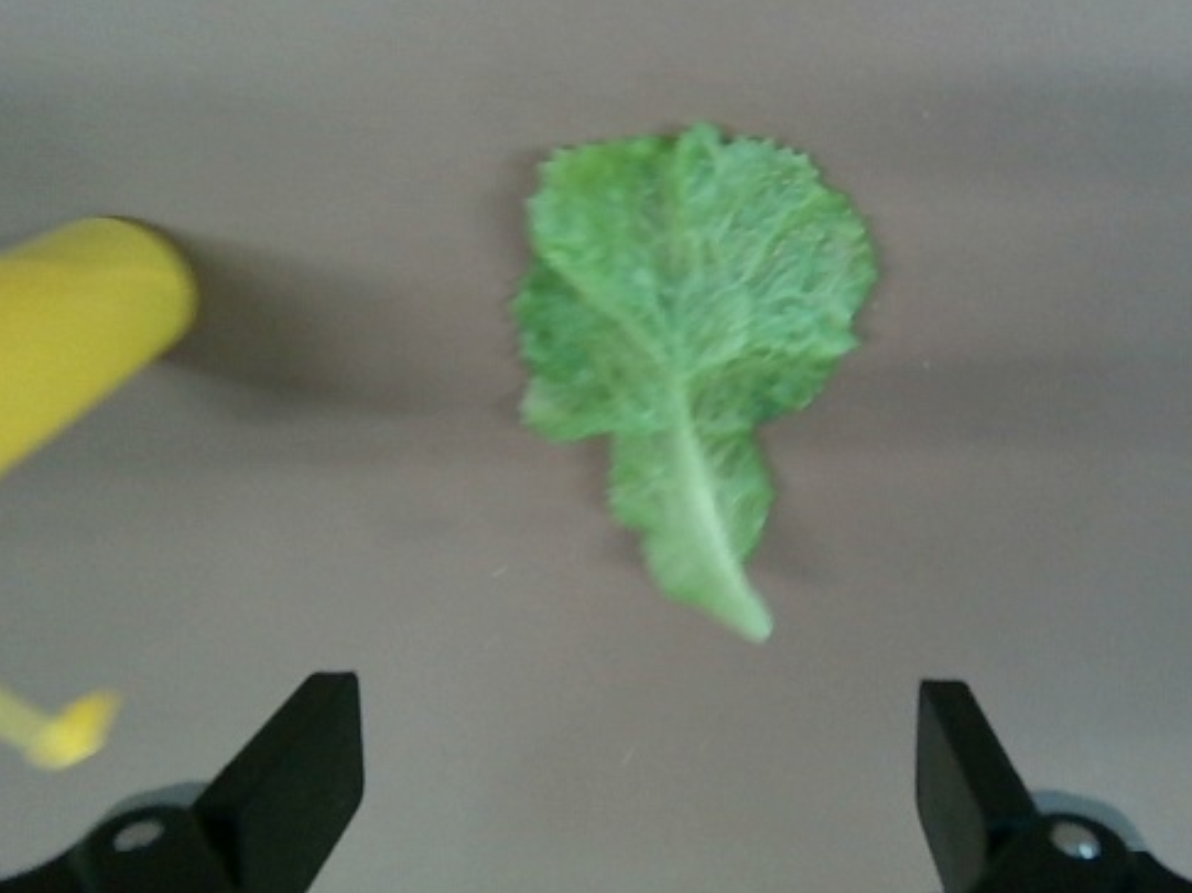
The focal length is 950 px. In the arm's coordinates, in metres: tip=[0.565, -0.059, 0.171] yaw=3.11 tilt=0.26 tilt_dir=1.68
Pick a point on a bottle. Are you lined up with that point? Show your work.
Bottle: at (30, 364)
Where the gripper would land: (652, 367)
Gap right in the picture ≈ -0.152 m
Gap up in the picture ≈ 0.029 m
Picture right, in the arm's axes = (cos(yaw), sin(yaw)) = (cos(3.11), sin(3.11)) = (-1.000, 0.032)
Picture up, in the arm's axes = (-sin(yaw), cos(yaw)) = (-0.032, -1.000)
Move = gap right · picture right + gap up · picture up = -0.152 · (-1.000, 0.032) + 0.029 · (-0.032, -1.000) = (0.151, -0.034) m
New position = tip + move = (0.565, -0.059) + (0.151, -0.034) = (0.716, -0.093) m
Distance to move = √(0.151² + (-0.034)²) = 0.155 m
Lined up (within 0.02 m)? 0.155 ≥ 0.02, so no
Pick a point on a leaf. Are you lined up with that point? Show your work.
Leaf: at (692, 327)
Where the gripper would land: (652, 367)
Gap right in the picture ≈ 0.013 m
Gap up in the picture ≈ 0.012 m
Picture right, in the arm's axes = (cos(yaw), sin(yaw)) = (cos(3.11), sin(3.11)) = (-1.000, 0.032)
Picture up, in the arm's axes = (-sin(yaw), cos(yaw)) = (-0.032, -1.000)
Move = gap right · picture right + gap up · picture up = 0.013 · (-1.000, 0.032) + 0.012 · (-0.032, -1.000) = (-0.013, -0.012) m
New position = tip + move = (0.565, -0.059) + (-0.013, -0.012) = (0.552, -0.071) m
Distance to move = √((-0.013)² + (-0.012)²) = 0.018 m
Lined up (within 0.02 m)? 0.018 < 0.02, so yes
